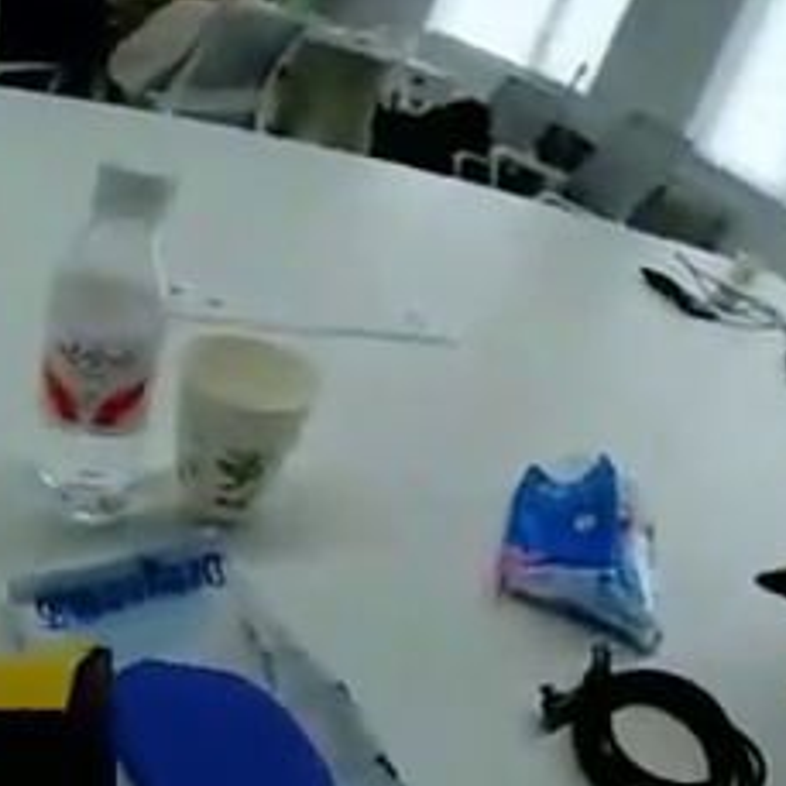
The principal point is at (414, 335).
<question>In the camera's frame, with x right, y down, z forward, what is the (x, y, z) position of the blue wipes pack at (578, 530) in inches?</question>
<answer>[2.9, 4.7, 18.0]</answer>
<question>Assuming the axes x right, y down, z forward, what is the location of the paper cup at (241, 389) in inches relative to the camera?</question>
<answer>[-4.2, 0.8, 13.4]</answer>
